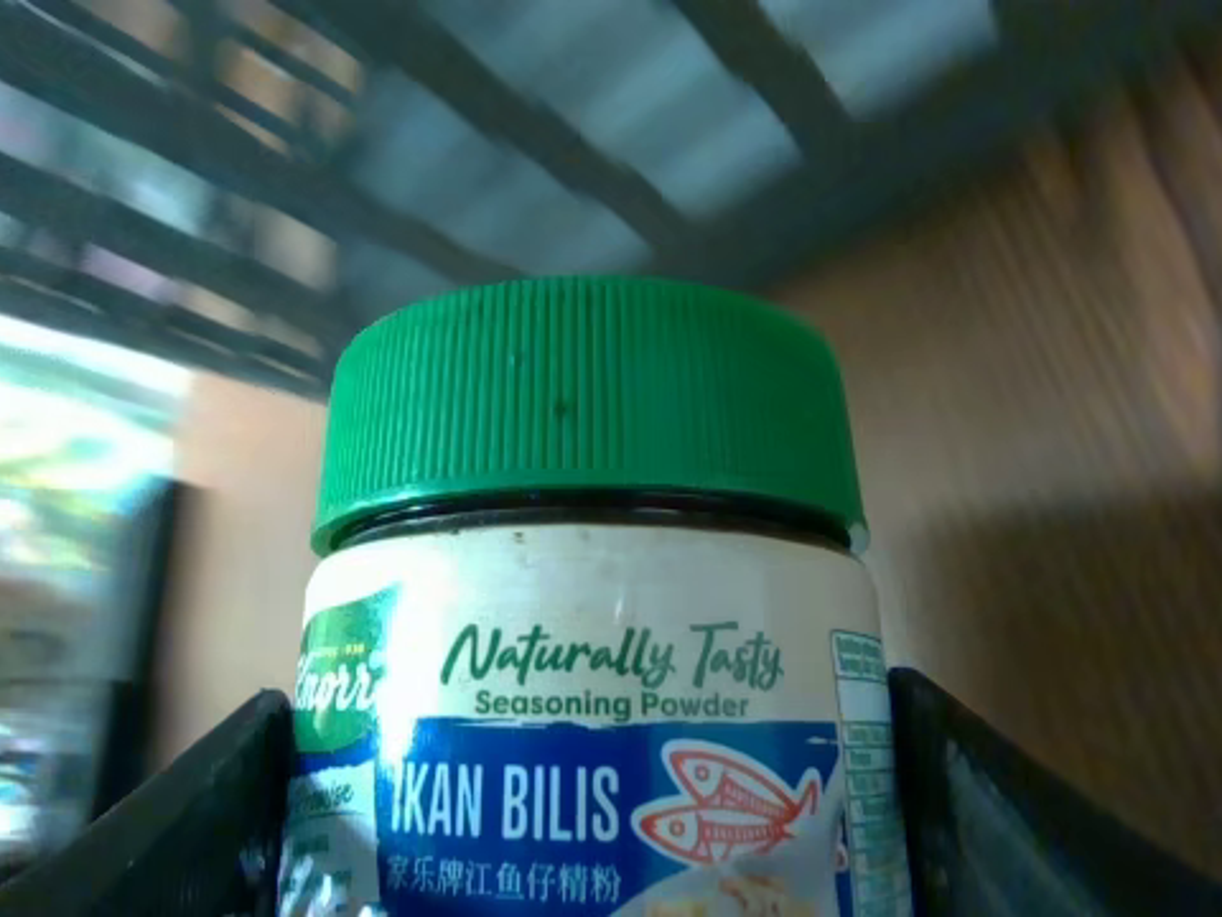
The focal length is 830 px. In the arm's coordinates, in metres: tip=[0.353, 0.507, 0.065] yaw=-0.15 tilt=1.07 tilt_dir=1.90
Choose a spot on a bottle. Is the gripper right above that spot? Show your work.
Bottle: at (594, 714)
Where the gripper would land: (571, 758)
Offset right in the picture ≈ 0.021 m
Offset up in the picture ≈ 0.000 m
Picture right, in the arm's axes = (cos(yaw), sin(yaw)) = (cos(-0.15), sin(-0.15)) = (0.989, -0.149)
Picture up, in the arm's axes = (-sin(yaw), cos(yaw)) = (0.149, 0.989)
Move = offset right × picture right + offset up × picture up = 0.021 × (0.989, -0.149) + 0.000 × (0.149, 0.989) = (0.021, -0.003) m
Target = tip + move = (0.353, 0.507) + (0.021, -0.003) = (0.374, 0.504) m
Length of the move = √(0.021² + (-0.003)²) = 0.021 m
Lined up (within 0.02 m)? 0.021 ≥ 0.02, so no
